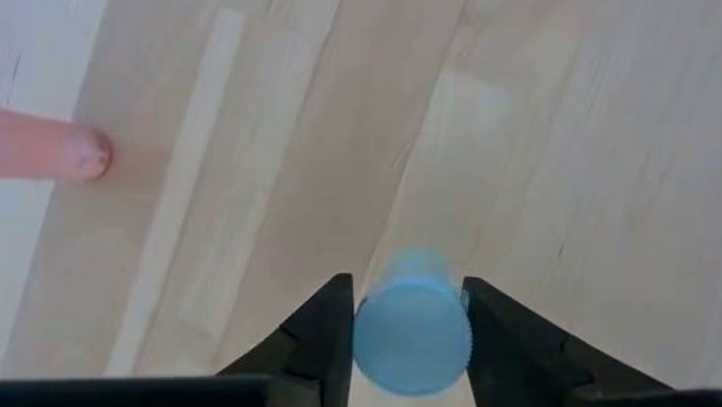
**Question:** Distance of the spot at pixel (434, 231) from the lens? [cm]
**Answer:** about 17.5 cm

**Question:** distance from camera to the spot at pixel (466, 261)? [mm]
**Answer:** about 174 mm

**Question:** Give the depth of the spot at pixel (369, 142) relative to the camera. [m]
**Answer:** about 0.178 m

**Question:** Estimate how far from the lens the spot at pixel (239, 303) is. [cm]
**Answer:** about 18.6 cm

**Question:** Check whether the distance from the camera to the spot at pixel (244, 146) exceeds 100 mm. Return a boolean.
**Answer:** true

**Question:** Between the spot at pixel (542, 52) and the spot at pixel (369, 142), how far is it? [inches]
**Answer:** about 2.9 in

